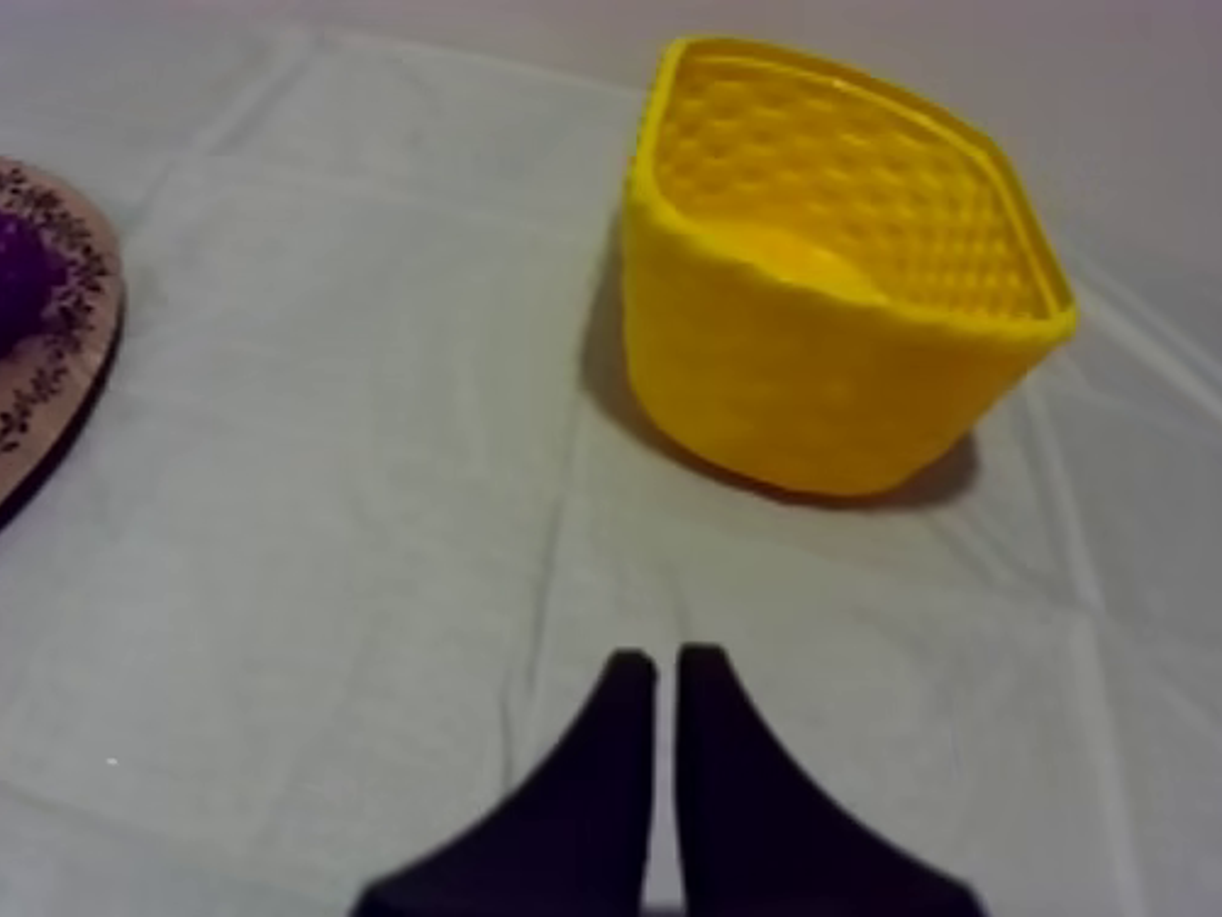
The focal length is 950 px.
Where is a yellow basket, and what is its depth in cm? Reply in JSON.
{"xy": [850, 301], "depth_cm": 29.7}
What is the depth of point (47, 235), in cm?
34.9
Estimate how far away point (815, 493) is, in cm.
38.6
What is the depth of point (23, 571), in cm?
25.4
